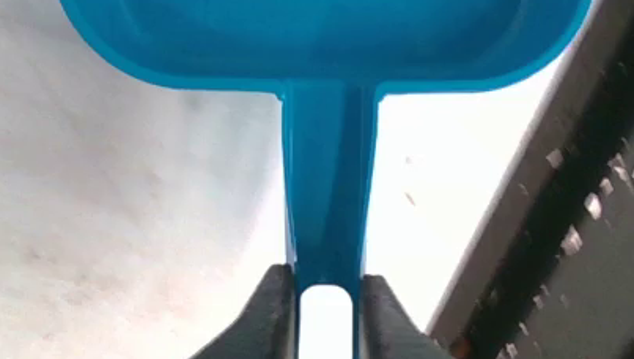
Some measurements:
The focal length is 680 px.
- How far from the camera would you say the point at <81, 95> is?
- The distance from the camera to the point at <81, 95> is 7.3 in.
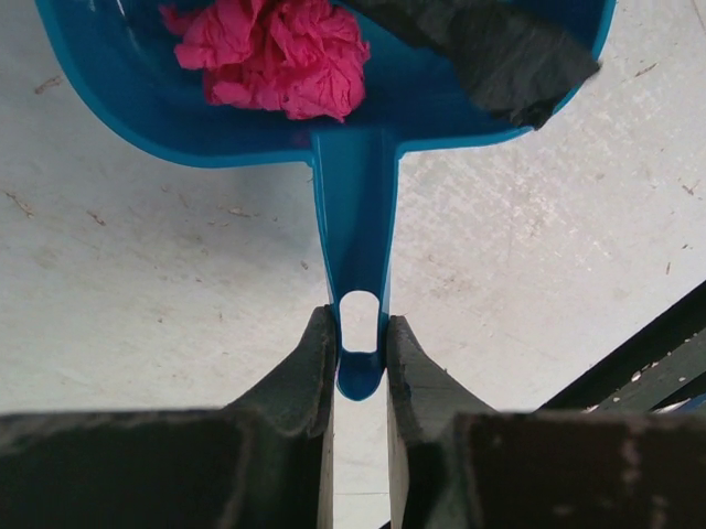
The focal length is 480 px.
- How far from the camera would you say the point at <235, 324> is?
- The distance from the camera to the point at <235, 324> is 6.8 in.
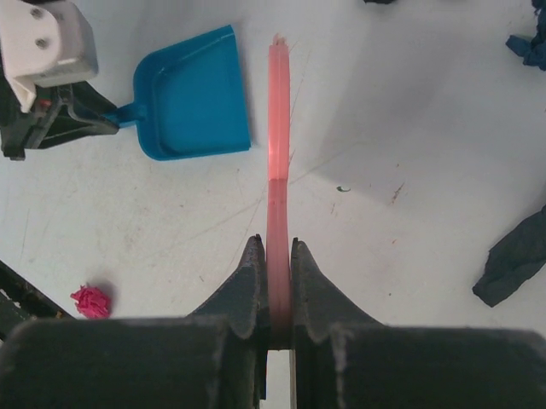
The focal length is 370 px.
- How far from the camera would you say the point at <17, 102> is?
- The distance from the camera to the point at <17, 102> is 10.6 in.
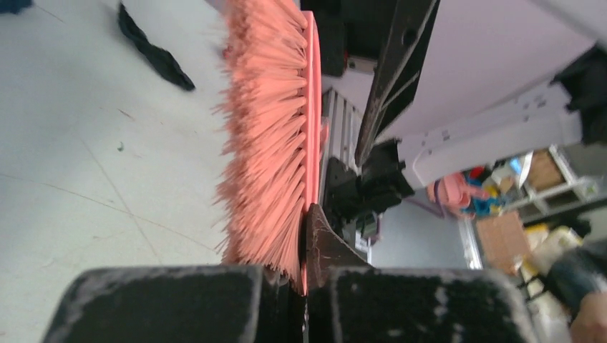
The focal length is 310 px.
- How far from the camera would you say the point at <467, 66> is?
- The distance from the camera to the point at <467, 66> is 25.6 in.
